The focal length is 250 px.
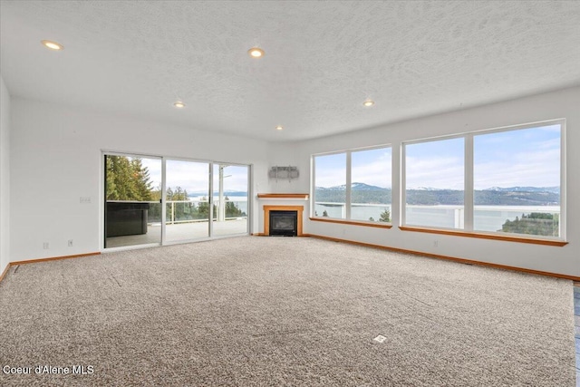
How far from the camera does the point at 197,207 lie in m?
6.22

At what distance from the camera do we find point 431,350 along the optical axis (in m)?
1.89

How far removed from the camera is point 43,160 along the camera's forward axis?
4.25 metres

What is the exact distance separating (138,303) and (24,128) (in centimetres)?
381

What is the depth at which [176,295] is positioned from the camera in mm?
2844

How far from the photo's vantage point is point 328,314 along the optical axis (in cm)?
242

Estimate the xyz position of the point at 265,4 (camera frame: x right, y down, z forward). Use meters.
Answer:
(-0.20, -1.49, 1.99)

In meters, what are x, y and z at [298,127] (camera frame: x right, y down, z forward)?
(0.20, -1.50, 5.75)

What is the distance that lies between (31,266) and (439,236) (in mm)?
6863

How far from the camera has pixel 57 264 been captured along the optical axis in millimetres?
4102

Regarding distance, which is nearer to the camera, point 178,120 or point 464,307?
point 464,307

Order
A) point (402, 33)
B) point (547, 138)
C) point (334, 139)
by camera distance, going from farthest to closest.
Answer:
point (334, 139) > point (547, 138) > point (402, 33)

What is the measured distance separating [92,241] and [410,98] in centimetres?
611

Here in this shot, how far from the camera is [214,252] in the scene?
4.96m

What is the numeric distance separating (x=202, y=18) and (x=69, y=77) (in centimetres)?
246

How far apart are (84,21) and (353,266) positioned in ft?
14.1

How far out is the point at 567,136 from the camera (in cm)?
363

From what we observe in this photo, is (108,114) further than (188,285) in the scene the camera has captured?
Yes

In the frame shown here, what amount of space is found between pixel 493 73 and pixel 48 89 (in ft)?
20.0

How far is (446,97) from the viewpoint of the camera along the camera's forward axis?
155 inches

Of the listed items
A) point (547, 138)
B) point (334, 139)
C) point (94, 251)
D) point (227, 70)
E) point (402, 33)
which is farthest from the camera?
point (334, 139)

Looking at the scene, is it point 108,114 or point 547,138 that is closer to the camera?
point 547,138

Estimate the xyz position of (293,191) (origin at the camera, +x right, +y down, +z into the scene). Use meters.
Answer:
(0.09, -0.05, 7.45)
